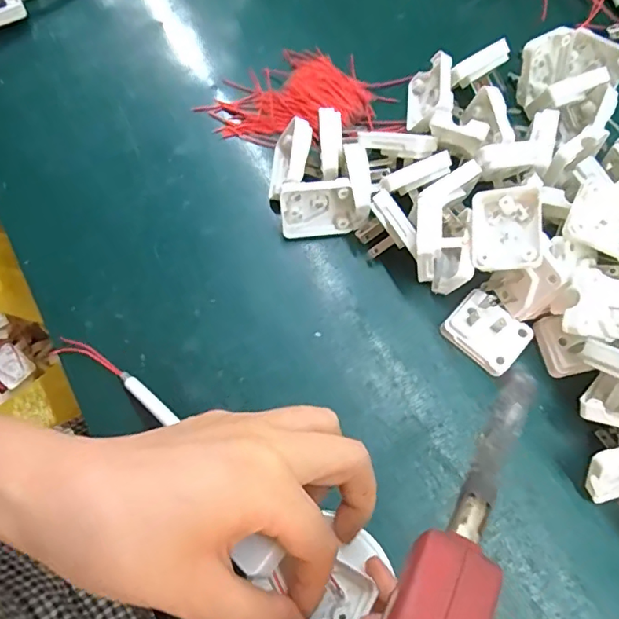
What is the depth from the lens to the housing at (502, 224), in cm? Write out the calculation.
Edges: (508, 187), (507, 270)
Real size across the view ~ 4.9 cm
Size in pixels = sqrt((508 - 507)**2 + (270 - 187)**2) = 83 px
Focal length ~ 520 px
Depth = focal length * real size / size in pixels = 520 * 4.9 / 83 = 30.7 cm
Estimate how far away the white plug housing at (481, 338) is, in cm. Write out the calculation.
Edges: (457, 306), (518, 357)
Real size across the view ~ 5.0 cm
Size in pixels = sqrt((518 - 457)**2 + (357 - 306)**2) = 80 px
Depth = focal length * real size / size in pixels = 520 * 5.0 / 80 = 32.5 cm
